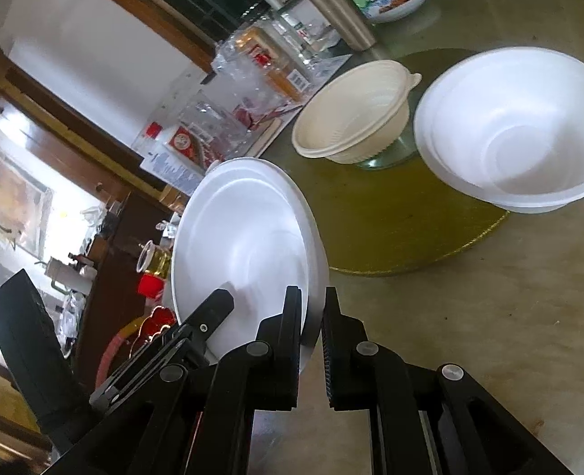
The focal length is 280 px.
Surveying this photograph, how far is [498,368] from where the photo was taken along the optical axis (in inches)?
5.15

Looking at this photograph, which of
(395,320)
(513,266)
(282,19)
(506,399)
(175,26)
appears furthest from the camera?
(175,26)

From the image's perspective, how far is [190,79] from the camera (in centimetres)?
143.7

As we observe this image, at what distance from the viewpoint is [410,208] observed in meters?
0.222

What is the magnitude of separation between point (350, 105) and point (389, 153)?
3.86 inches

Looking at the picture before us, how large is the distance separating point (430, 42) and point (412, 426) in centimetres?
49.0

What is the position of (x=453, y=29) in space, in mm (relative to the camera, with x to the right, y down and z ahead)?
(258, -340, 300)

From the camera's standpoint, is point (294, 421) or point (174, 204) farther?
point (174, 204)

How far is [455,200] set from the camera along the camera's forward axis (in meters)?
0.194

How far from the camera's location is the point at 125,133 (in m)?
1.660

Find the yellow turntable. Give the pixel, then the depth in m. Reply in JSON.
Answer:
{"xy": [402, 232], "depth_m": 0.217}

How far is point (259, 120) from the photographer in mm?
532

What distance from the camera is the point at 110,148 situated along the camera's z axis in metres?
1.457

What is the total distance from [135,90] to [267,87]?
1.537m

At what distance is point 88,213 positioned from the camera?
120.9 cm

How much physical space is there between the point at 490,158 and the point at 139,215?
5.466 feet

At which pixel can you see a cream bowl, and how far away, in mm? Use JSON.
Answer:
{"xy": [353, 115], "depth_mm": 317}

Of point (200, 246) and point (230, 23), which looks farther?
point (230, 23)

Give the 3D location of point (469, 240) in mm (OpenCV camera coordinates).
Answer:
(128, 3, 172)
